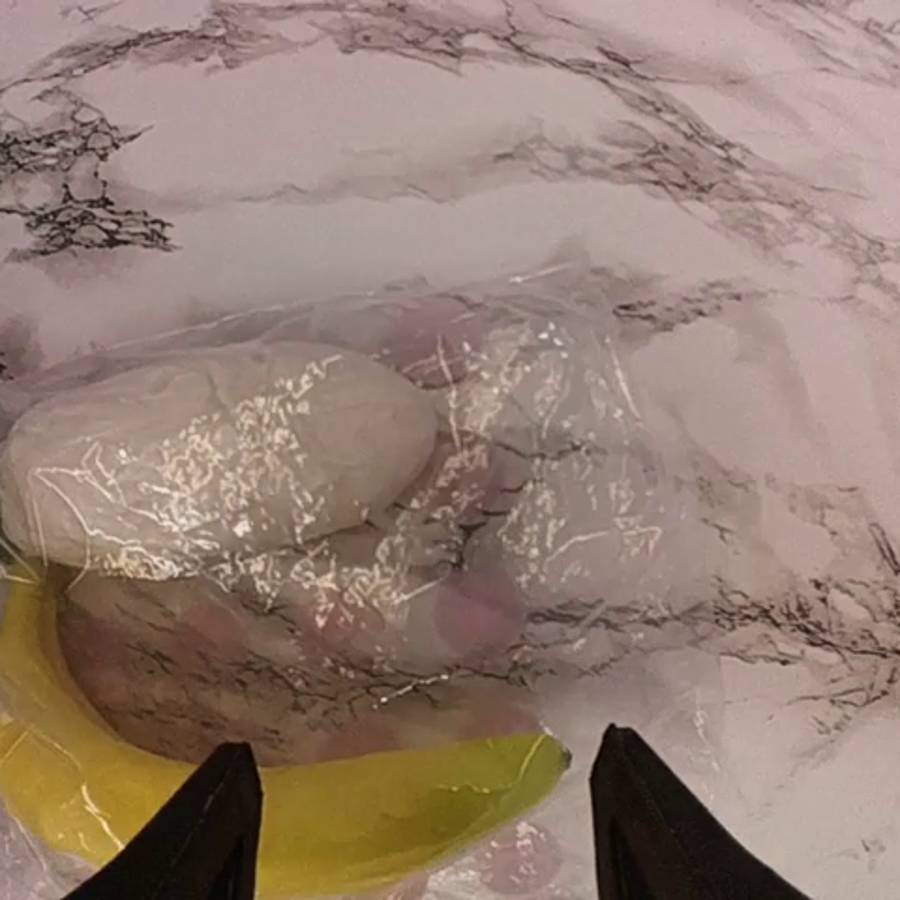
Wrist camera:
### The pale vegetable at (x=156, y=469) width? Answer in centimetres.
5.3 centimetres

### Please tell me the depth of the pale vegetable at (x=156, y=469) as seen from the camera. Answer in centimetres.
15.5 centimetres

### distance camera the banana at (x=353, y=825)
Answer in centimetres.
11.9 centimetres

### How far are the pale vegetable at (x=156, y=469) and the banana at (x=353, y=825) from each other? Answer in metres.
0.097 metres

